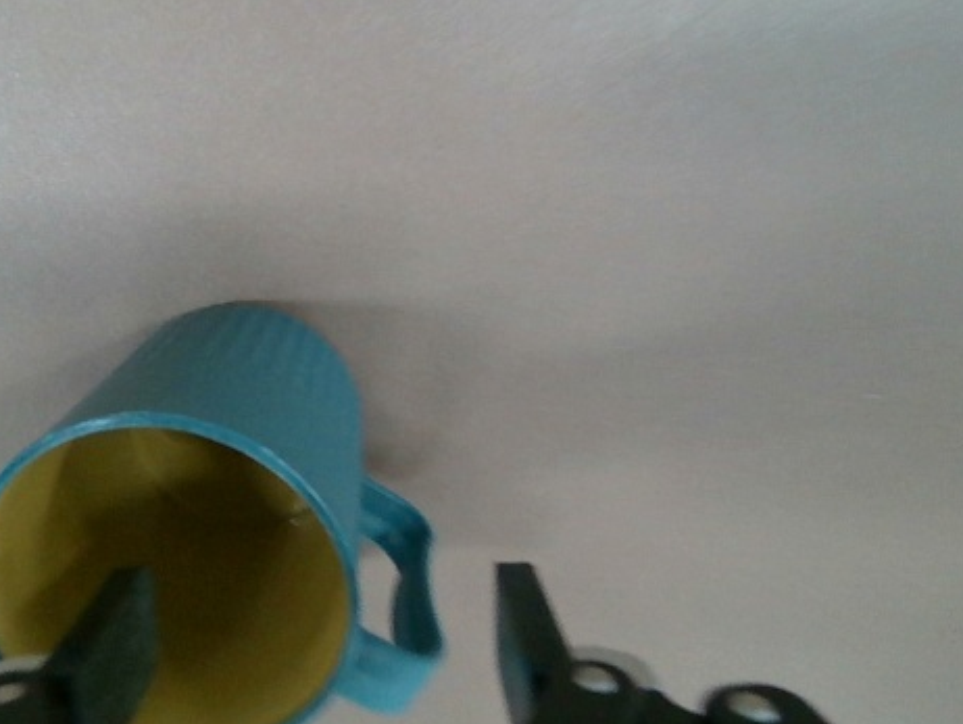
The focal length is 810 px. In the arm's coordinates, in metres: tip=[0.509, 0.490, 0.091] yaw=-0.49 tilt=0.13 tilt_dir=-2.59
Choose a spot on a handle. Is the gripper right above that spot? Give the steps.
Handle: at (386, 674)
Where the gripper would land: (357, 429)
Gap right in the picture: about 0.012 m
Gap up in the picture: about -0.024 m
Picture right, in the arm's axes = (cos(yaw), sin(yaw)) = (cos(-0.49), sin(-0.49)) = (0.882, -0.471)
Picture up, in the arm's axes = (-sin(yaw), cos(yaw)) = (0.471, 0.882)
Move = gap right * picture right + gap up * picture up = 0.012 * (0.882, -0.471) + (-0.024) * (0.471, 0.882) = (-0.001, -0.027) m
Goal = tip + move = (0.509, 0.490) + (-0.001, -0.027) = (0.508, 0.463) m
Length of the move = sqrt((-0.001)^2 + (-0.027)^2) = 0.027 m
Lined up (within 0.02 m)? 0.027 >= 0.02, so no
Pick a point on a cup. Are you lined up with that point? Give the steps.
Cup: at (207, 466)
Where the gripper would land: (357, 429)
Gap right in the picture: about -0.045 m
Gap up in the picture: about -0.008 m
Picture right, in the arm's axes = (cos(yaw), sin(yaw)) = (cos(-0.49), sin(-0.49)) = (0.882, -0.471)
Picture up, in the arm's axes = (-sin(yaw), cos(yaw)) = (0.471, 0.882)
Move = gap right * picture right + gap up * picture up = -0.045 * (0.882, -0.471) + (-0.008) * (0.471, 0.882) = (-0.043, 0.014) m
Goal = tip + move = (0.509, 0.490) + (-0.043, 0.014) = (0.466, 0.504) m
Length of the move = sqrt((-0.043)^2 + 0.014^2) = 0.045 m
Lined up (within 0.02 m)? 0.045 >= 0.02, so no
